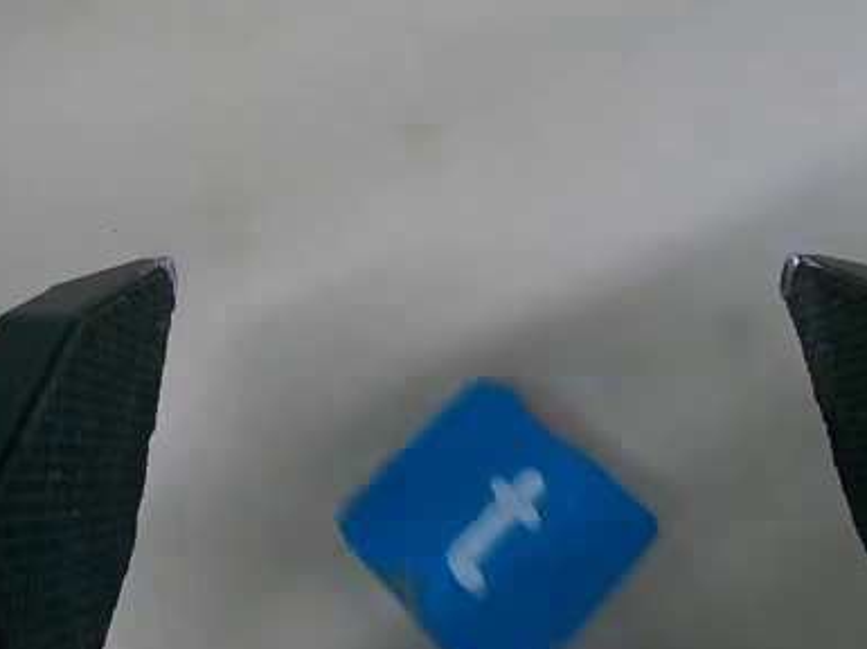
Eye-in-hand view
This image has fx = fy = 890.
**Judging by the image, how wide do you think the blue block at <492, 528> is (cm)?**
About 2.9 cm across.

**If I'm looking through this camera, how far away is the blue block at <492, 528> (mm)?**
The camera is 105 mm from the blue block at <492, 528>.

